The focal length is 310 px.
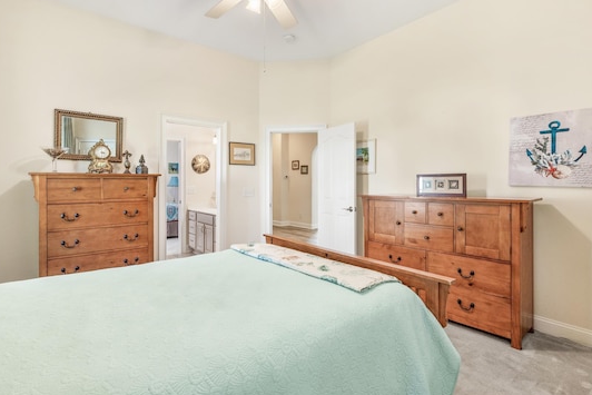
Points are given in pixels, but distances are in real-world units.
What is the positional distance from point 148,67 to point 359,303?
3.66 m

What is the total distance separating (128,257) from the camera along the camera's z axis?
300cm

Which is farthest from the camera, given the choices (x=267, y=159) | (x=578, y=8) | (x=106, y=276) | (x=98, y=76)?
(x=267, y=159)

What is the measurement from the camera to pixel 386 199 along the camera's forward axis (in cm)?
323

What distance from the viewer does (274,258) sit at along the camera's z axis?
6.52ft

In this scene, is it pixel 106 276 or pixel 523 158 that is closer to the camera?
pixel 106 276

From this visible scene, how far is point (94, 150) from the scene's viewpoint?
10.4 ft

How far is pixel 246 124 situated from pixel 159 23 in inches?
65.2

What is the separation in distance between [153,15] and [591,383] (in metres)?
4.80

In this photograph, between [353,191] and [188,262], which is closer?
[188,262]

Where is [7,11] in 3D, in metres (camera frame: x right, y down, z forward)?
(-2.69, -1.73, 2.77)

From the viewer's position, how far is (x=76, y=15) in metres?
3.12

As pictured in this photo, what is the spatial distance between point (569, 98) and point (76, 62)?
457 cm

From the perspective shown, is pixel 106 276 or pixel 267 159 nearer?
pixel 106 276

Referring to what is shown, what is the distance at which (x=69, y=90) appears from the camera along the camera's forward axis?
10.2 feet

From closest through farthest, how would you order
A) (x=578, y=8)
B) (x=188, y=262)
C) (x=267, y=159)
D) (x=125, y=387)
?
(x=125, y=387) → (x=188, y=262) → (x=578, y=8) → (x=267, y=159)

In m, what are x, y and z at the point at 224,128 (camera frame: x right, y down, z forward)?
(-1.02, -0.98, 4.34)

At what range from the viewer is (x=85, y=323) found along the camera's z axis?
1161 mm

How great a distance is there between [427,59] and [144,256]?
3651mm

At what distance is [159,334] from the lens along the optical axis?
3.55 ft

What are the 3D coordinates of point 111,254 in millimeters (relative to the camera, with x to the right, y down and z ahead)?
(-1718, 524, 2895)

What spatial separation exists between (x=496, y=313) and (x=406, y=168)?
169 centimetres

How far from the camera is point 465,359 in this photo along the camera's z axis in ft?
7.56
